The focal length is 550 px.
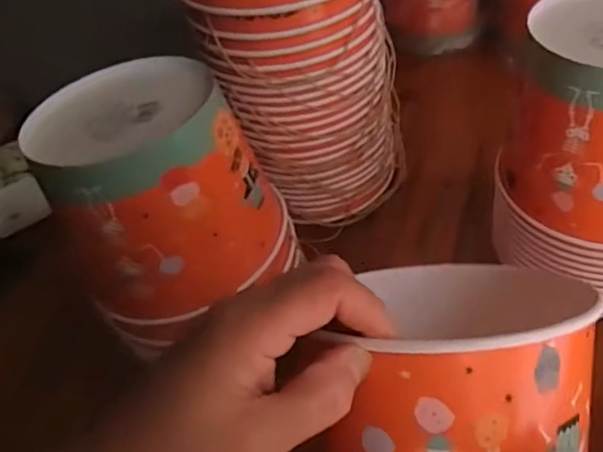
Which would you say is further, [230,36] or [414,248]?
[414,248]

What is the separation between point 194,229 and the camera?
380mm

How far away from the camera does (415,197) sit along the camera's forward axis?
560 millimetres

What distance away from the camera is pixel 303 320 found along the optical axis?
218mm

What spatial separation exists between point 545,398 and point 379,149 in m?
0.338

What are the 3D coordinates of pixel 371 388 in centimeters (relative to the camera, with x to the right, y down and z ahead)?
(3.1, 6.8, 23.7)

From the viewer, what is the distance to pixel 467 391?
8.93 inches

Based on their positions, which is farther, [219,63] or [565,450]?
[219,63]

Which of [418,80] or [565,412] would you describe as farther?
[418,80]

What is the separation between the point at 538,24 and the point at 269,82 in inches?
8.39

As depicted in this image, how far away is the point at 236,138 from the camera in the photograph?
399 millimetres

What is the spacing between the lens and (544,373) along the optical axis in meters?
0.229

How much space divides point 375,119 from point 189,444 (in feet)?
1.188

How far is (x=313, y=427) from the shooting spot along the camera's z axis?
8.47 inches

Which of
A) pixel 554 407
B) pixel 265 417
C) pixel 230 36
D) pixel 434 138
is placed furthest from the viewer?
pixel 434 138

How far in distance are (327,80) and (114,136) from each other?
0.175m

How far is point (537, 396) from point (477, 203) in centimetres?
32.5

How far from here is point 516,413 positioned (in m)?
0.228

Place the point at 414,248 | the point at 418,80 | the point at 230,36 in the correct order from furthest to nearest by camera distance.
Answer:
the point at 418,80
the point at 414,248
the point at 230,36

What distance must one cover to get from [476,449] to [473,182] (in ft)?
1.204

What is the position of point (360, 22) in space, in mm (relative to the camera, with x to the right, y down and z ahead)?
(49, -168, 437)

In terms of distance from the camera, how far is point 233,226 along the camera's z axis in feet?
1.321

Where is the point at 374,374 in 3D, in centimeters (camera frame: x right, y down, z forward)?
(3.2, 6.1, 23.5)
